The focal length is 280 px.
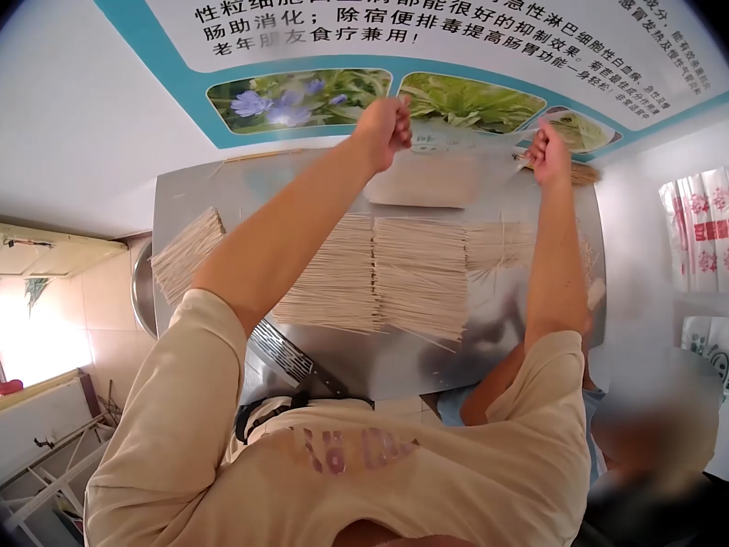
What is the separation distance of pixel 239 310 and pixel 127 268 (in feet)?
5.340

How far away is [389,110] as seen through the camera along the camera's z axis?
31.7 centimetres

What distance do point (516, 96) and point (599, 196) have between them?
71.0 cm

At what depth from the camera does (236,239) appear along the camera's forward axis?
0.799 ft

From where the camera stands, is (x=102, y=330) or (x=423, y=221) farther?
(x=102, y=330)

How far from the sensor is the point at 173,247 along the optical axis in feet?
2.095

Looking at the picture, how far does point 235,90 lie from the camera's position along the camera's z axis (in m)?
0.390

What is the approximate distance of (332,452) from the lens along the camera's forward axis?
28.4cm

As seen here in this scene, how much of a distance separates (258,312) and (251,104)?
434 millimetres

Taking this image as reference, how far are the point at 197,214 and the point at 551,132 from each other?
0.864 meters

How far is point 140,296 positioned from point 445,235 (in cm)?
151.3

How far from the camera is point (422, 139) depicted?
550mm

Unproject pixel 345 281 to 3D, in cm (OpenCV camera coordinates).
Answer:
(-4.8, 1.9, 68.7)

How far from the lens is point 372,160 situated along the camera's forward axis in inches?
12.50

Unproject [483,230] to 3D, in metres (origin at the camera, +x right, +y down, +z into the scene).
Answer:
(0.342, -0.124, 0.747)

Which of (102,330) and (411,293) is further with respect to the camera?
(102,330)

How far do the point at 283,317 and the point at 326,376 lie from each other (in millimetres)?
188

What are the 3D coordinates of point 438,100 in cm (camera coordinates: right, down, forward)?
(15.7, -36.0, 49.2)

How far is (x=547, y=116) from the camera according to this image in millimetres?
491

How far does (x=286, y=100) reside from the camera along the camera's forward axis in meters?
0.461
